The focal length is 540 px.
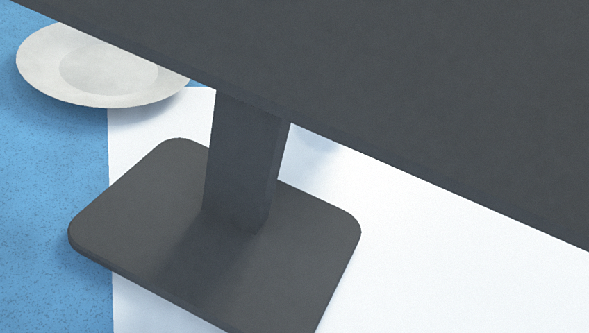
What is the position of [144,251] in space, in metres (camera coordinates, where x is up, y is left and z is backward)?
(-0.069, 0.122, -0.435)

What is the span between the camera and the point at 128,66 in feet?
2.084

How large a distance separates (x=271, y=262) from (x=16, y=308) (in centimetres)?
19.3

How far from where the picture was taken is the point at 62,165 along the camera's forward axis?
0.502 meters

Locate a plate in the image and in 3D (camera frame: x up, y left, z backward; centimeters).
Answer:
(92, 70), at (11.0, 23.2, -61.6)

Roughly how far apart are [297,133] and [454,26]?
33.1cm

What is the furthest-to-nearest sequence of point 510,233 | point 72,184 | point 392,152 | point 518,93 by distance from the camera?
point 510,233, point 72,184, point 392,152, point 518,93

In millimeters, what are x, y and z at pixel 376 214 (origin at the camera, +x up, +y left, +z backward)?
(-47, -81, -537)

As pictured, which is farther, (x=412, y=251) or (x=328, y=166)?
(x=328, y=166)

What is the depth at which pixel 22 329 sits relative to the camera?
0.378 meters

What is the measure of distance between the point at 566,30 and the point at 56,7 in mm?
347

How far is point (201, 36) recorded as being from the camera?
1.196 ft

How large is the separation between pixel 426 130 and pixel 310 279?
0.177m

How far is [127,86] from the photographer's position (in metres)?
0.606

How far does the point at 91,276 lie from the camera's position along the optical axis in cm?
42.0

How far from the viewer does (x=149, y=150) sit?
541mm

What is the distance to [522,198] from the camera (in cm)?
33.2
